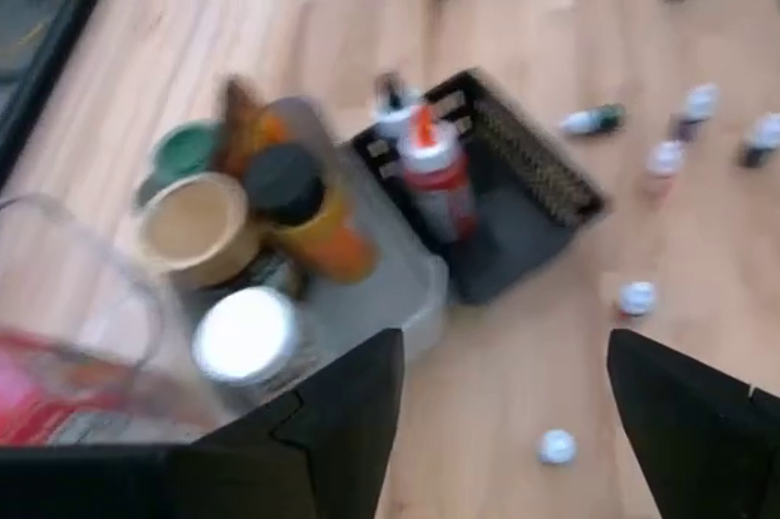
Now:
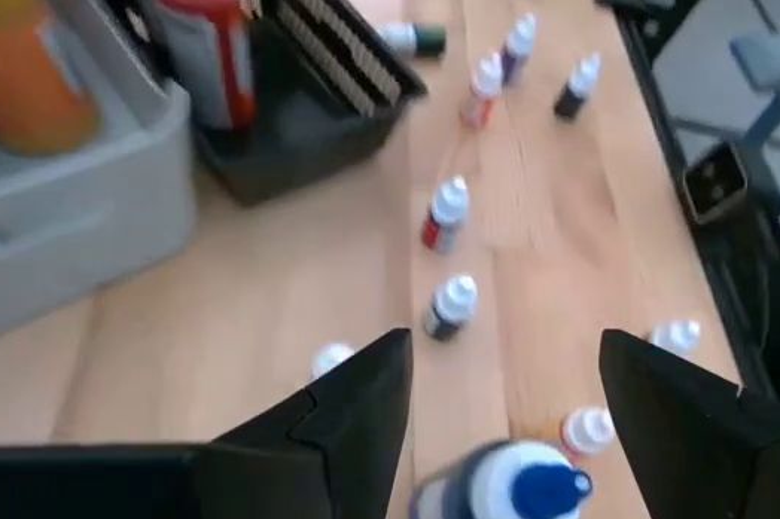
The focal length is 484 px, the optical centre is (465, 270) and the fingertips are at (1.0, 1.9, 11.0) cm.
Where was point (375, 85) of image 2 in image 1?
[566, 194]
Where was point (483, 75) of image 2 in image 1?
[660, 160]
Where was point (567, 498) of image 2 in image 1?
out of view
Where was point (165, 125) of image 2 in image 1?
[430, 304]
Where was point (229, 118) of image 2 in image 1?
[457, 236]
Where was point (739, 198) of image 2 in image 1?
out of view
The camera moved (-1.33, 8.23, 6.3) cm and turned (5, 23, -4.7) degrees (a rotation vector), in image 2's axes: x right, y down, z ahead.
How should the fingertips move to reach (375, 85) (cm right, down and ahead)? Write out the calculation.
Match in image 1: (566, 194)
Lens distortion: small
With the camera's turn undone = (566, 194) rotated by (-5, -23, 4.7) degrees = (373, 238)
Parallax in y = 238 − 85 = 153 px
Pixels from centre = 238 − 270 = -32 px
Depth = (focal length × move down − pixels from centre × move ahead) / parallax = (484 × 8.23 − (-32) × 6.3) / 153 = (3983.32 − (-201.6)) / 153 = 4184.92 / 153 = 27.4 cm
Right of the camera = (x − centre x) × depth / focal length = (375 − 465) × 27.4 / 484 = -5.1 cm
Down from the camera = (y − centre y) × depth / focal length = (85 − 270) × 27.4 / 484 = -10.5 cm
From the fingertips = (right, down, depth) − fingertips = (-5.1, -10.5, 27.4) − (1.0, 1.9, 11.0) = (-6.1, -12.4, 16.4) cm
If I closed now, would that point be between the fingertips? no
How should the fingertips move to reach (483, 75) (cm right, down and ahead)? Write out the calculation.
Match in image 1: (660, 160)
Lens distortion: small
With the camera's turn undone = (660, 160) rotated by (-5, -23, 4.7) degrees = (461, 218)
Parallax in y = 218 − 75 = 143 px
Pixels from centre = 218 − 270 = -52 px
Depth = (focal length × move down − pixels from centre × move ahead) / parallax = (484 × 8.23 − (-52) × 6.3) / 143 = (3983.32 − (-327.6)) / 143 = 4310.92 / 143 = 30.1 cm
Right of the camera = (x − centre x) × depth / focal length = (483 − 465) × 30.1 / 484 = 1.1 cm
Down from the camera = (y − centre y) × depth / focal length = (75 − 270) × 30.1 / 484 = -12.1 cm
From the fingertips = (right, down, depth) − fingertips = (1.1, -12.1, 30.1) − (1.0, 1.9, 11.0) = (0.1, -14.0, 19.1) cm
If I closed now, would that point be between the fingertips? no
